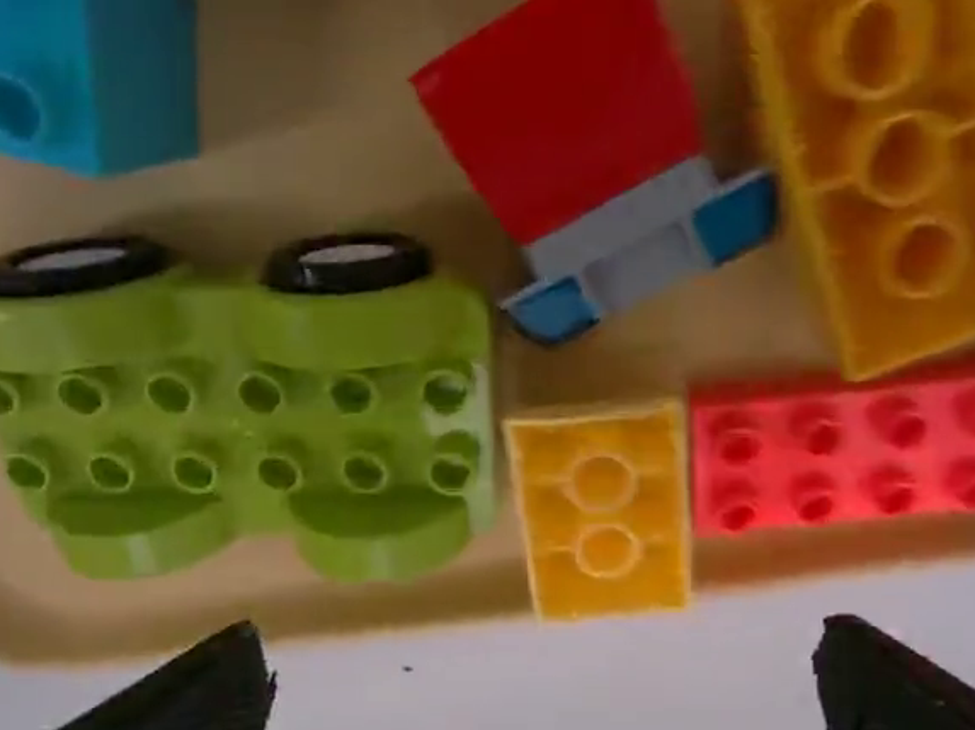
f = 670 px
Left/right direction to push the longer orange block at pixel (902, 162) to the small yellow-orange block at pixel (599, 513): left.
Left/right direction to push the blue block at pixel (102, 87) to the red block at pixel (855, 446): right.
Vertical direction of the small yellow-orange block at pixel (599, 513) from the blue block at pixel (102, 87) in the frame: down
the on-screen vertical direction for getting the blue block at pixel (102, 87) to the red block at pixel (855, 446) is down
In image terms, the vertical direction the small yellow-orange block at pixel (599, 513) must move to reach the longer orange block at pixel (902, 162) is up.
